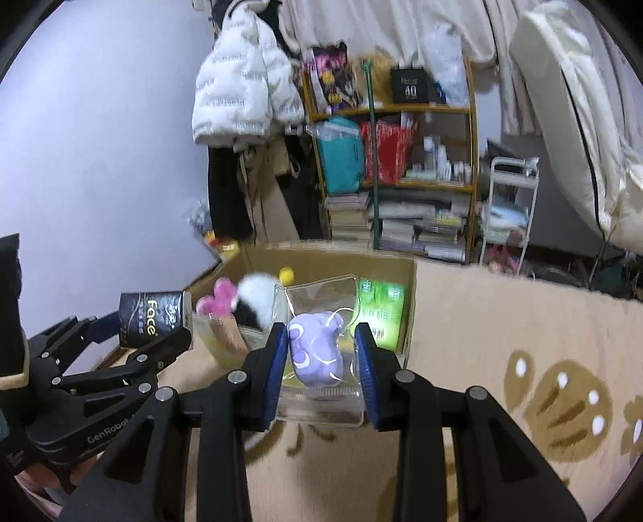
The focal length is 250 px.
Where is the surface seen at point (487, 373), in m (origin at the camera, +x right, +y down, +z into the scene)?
(0.211, 0.134, 0.240)

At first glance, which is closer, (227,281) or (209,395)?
(209,395)

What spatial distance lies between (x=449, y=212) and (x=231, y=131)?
3.099ft

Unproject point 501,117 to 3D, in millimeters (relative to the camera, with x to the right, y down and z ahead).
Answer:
(856, -709, 776)

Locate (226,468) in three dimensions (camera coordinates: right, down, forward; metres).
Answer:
(-0.022, 0.046, 0.040)

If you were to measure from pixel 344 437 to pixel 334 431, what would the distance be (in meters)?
0.013

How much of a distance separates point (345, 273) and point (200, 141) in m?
0.745

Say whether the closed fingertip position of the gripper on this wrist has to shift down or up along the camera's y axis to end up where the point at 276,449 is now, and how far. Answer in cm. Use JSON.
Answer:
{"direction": "down", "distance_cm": 16.3}

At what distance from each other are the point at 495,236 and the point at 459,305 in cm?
60.2

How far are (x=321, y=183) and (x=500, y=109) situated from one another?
980 mm

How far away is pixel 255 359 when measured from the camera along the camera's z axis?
0.089m

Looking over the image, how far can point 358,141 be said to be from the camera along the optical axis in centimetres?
91.2

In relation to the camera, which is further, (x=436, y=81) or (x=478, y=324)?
(x=436, y=81)

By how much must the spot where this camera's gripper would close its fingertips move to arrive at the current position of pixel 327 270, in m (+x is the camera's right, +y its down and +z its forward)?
(0.008, -0.032, 0.201)

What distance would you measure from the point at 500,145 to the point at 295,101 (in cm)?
80.1

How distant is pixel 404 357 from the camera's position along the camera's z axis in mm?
171

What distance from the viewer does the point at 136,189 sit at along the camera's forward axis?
2.862 feet

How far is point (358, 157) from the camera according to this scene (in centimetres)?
95.3

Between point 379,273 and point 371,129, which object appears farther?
point 371,129

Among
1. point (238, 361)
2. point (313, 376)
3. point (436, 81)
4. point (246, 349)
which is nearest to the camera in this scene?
point (313, 376)

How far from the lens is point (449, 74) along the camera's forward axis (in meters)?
0.631

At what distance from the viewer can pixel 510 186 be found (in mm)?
804

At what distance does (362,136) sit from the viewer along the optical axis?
913mm

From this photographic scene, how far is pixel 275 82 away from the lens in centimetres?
75.2

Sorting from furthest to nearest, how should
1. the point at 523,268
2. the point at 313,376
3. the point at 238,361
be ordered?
the point at 523,268 > the point at 238,361 > the point at 313,376

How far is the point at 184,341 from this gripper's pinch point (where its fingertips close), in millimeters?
98

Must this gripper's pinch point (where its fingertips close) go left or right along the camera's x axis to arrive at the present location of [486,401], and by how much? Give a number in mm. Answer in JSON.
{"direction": "right", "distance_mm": 51}
